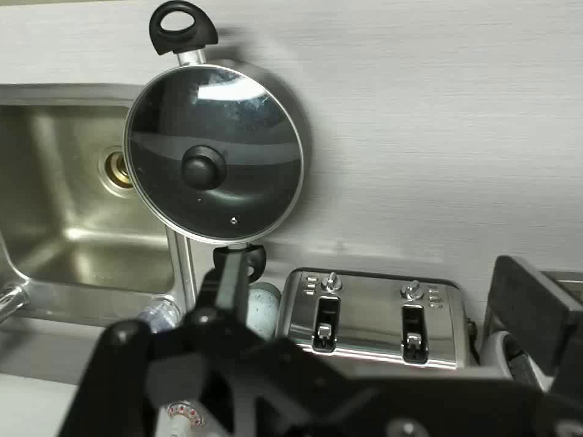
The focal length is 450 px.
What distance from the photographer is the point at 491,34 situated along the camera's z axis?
0.547 meters

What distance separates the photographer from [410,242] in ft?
2.304

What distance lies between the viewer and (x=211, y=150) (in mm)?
540

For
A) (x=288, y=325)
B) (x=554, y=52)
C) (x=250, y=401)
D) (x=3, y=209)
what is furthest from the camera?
(x=3, y=209)

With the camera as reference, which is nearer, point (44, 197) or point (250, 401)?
point (250, 401)

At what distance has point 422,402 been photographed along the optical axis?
0.089 metres

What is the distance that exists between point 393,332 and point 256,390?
22.83 inches

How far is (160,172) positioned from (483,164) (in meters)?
0.444

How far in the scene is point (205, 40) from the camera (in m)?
0.517

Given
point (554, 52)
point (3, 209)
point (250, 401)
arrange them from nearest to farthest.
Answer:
1. point (250, 401)
2. point (554, 52)
3. point (3, 209)

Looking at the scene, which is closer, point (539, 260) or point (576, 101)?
point (576, 101)

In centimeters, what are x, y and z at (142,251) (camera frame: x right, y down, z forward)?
(-30.6, 6.8, 91.0)

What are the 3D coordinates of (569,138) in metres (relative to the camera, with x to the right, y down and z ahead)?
(0.362, -0.105, 0.587)

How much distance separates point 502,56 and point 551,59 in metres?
0.056

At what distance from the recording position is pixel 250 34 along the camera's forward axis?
0.597 meters

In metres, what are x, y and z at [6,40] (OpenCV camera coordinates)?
(-0.430, -0.269, 0.668)

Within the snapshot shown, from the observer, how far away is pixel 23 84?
2.289 ft

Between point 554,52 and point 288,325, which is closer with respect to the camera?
point 554,52

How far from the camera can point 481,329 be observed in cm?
73.8

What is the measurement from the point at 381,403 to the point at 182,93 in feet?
1.711

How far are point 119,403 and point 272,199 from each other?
508 mm

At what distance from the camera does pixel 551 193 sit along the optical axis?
625 millimetres

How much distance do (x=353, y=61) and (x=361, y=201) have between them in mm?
206
